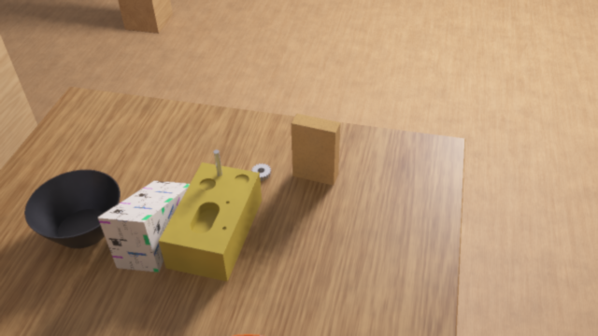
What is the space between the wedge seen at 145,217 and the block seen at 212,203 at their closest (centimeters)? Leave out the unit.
0.8
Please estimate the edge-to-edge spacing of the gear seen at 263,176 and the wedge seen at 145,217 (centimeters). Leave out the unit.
9.7
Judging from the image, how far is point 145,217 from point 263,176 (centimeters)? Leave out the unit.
23.2
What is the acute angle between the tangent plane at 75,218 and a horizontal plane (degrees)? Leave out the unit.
1
